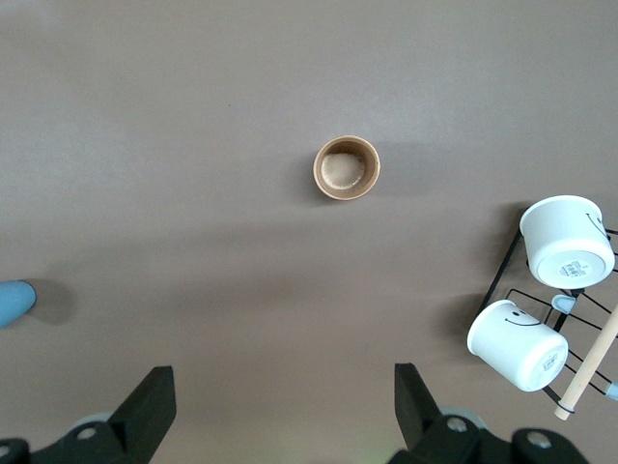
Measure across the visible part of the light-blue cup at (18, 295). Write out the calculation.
Real size: about 6.5 cm
Edges: (18, 280), (18, 318)
Size in pixels = 318 - 280 = 38 px
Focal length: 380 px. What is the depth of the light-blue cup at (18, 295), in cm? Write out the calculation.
Depth = focal length * real size / size in pixels = 380 * 6.5 / 38 = 65.0 cm
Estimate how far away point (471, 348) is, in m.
0.531
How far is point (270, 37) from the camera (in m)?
0.552
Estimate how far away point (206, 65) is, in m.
0.565
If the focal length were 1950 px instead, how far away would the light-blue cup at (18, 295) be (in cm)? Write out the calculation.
Depth = focal length * real size / size in pixels = 1950 * 6.5 / 38 = 333.6 cm
